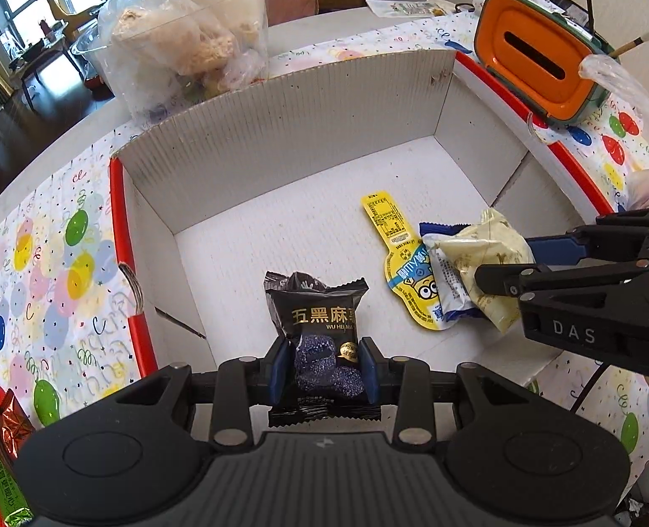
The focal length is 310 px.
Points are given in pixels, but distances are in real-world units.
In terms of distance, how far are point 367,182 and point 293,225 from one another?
0.078 m

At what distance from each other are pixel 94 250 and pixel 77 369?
0.390 ft

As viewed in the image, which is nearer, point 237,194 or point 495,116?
point 495,116

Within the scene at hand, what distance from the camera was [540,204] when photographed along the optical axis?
19.9cm

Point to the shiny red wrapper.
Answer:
(9,422)

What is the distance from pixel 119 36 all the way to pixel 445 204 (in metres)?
0.320

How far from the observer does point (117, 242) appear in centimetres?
13.6

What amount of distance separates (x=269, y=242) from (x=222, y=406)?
18.9 centimetres

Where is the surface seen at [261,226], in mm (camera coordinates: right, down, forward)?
(-52, -31, 257)

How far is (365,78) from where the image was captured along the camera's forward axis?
0.677ft

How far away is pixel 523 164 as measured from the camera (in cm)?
20.0

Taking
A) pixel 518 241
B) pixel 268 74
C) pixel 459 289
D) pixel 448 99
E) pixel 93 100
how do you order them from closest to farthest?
pixel 518 241 → pixel 459 289 → pixel 448 99 → pixel 268 74 → pixel 93 100

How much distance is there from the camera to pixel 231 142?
0.677 feet

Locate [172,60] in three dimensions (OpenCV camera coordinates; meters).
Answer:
(-0.142, -0.192, 0.225)

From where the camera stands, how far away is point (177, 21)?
0.185 meters

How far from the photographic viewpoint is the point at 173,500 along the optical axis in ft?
0.124

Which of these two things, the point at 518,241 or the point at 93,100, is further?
the point at 93,100

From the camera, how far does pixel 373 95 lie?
0.224 m
